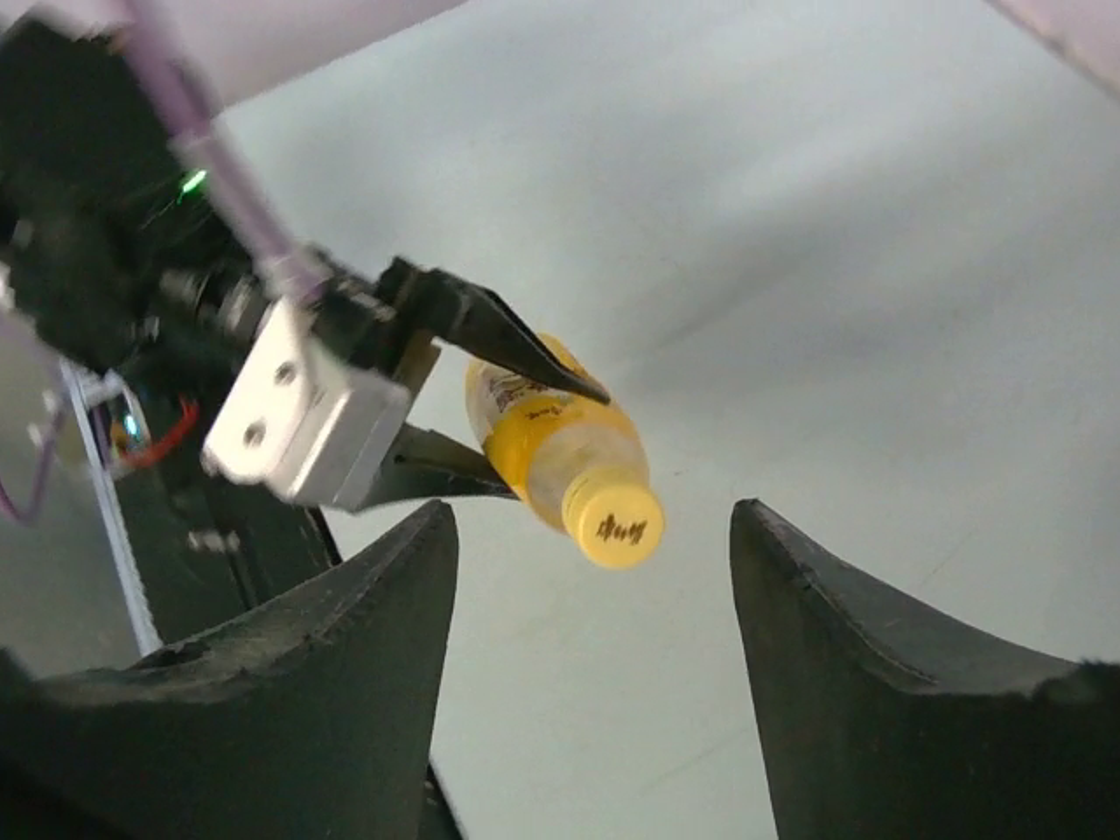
the yellow cap compared to the yellow-orange bottle, nearer	yellow cap
the yellow cap width estimate (centimetres)	3
est. distance the yellow cap at (x=611, y=506) to the yellow-orange bottle at (x=559, y=441) (centimetres)	5
